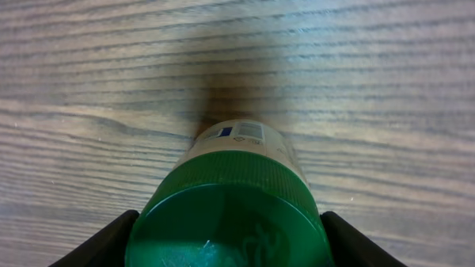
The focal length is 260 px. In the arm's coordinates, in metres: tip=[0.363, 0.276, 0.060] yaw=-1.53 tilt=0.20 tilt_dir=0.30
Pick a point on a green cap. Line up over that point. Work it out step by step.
Green cap: at (229, 221)
Going straight down, the gripper lands at: (232, 224)
Error right in the image ≈ 0.001 m
Error up in the image ≈ 0.017 m
Image right, in the arm's axes = (cos(yaw), sin(yaw)) = (cos(-1.53), sin(-1.53)) = (0.041, -0.999)
Image up, in the arm's axes = (-sin(yaw), cos(yaw)) = (0.999, 0.041)
Move = error right × image right + error up × image up = 0.001 × (0.041, -0.999) + 0.017 × (0.999, 0.041) = (0.017, 0.000) m
New position = tip + move = (0.363, 0.276) + (0.017, 0.000) = (0.380, 0.276) m
Distance to move = √(0.017² + 0.000²) = 0.017 m
Already lined up (within 0.02 m)? 0.017 < 0.02, so yes
